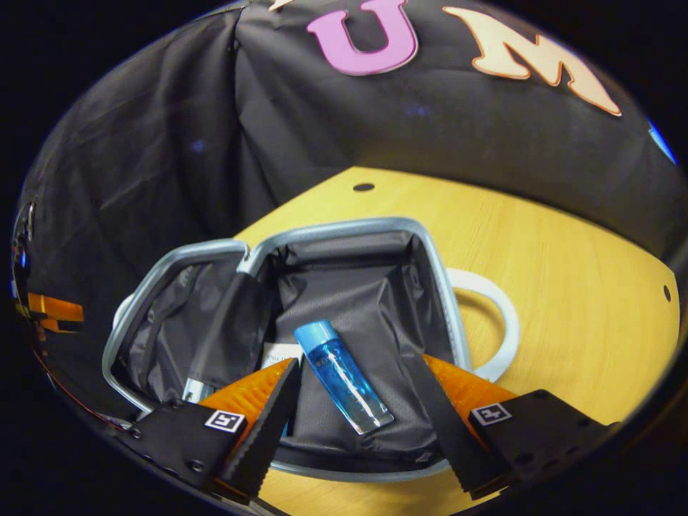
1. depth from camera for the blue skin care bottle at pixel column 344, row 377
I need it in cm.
18.8 centimetres
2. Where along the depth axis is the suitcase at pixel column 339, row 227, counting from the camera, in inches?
12.4 inches
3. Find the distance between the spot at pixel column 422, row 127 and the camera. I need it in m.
0.434 metres
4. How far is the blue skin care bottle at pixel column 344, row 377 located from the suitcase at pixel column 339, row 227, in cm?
21.7 centimetres
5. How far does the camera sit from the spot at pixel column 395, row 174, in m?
0.620 metres
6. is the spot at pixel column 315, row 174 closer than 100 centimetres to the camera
yes
